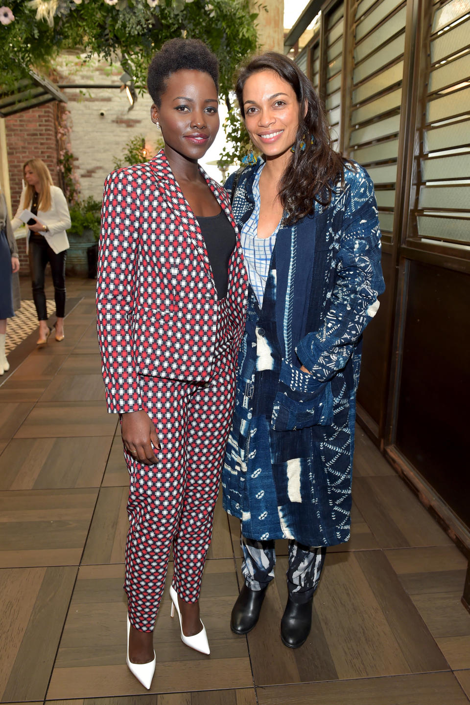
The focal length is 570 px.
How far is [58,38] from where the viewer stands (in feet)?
11.2

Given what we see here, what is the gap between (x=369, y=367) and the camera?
130 inches

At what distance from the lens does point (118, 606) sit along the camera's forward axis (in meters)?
1.94

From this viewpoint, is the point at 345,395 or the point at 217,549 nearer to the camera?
the point at 345,395

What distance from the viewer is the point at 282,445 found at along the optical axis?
1571mm

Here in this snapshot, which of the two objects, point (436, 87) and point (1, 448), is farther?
point (1, 448)

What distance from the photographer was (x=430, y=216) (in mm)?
2525

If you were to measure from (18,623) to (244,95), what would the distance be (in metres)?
1.74

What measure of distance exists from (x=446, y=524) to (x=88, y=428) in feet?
6.73

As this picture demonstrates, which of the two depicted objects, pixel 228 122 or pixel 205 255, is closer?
pixel 205 255

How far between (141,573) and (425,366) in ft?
5.19

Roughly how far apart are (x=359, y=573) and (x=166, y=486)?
3.44 ft

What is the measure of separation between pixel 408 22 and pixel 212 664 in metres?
2.67

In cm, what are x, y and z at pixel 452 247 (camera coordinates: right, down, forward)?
(86, -41, 226)

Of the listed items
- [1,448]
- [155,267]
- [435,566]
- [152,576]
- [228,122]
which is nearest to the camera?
[155,267]

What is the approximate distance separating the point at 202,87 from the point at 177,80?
6cm

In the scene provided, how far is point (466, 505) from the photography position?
7.29 ft

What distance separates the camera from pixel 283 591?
203 centimetres

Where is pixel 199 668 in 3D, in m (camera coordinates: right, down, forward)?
(-0.10, 0.93, 1.69)

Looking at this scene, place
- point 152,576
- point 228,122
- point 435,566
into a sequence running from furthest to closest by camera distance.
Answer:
point 228,122, point 435,566, point 152,576

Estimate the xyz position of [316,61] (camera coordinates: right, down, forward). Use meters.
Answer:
(0.62, -2.21, 4.35)

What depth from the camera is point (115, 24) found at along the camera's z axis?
330 centimetres

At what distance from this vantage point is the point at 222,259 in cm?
139
